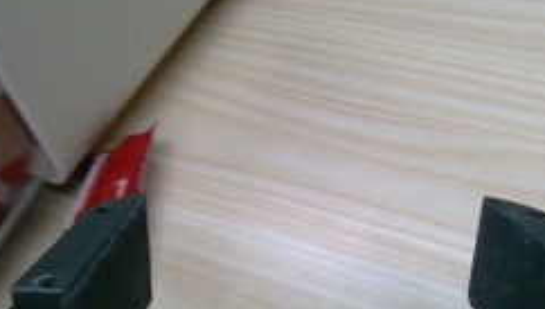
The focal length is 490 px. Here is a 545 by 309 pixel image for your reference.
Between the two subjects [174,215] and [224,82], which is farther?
[224,82]

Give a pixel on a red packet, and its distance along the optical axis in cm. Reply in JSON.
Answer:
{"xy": [118, 165], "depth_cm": 15.8}

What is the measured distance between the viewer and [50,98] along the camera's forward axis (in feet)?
0.430

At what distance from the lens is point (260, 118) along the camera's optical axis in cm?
18.3

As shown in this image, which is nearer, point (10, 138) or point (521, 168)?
point (10, 138)

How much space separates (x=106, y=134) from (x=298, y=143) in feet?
0.233

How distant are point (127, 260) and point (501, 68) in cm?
16.7

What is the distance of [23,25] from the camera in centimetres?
11.8

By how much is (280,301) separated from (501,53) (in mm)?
136

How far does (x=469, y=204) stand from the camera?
6.07 inches

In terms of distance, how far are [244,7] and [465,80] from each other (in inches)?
4.03

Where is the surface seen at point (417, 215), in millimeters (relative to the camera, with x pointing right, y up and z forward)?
(45, -19, 152)

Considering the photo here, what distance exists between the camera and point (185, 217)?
0.156 metres

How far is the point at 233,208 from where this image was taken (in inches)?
6.19

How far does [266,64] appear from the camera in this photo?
203 mm

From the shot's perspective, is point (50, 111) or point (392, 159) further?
point (392, 159)

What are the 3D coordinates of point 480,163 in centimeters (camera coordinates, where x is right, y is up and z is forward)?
(6.9, -0.3, 16.4)

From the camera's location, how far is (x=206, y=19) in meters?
0.226

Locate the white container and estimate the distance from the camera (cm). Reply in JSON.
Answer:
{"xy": [91, 10], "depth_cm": 13.9}
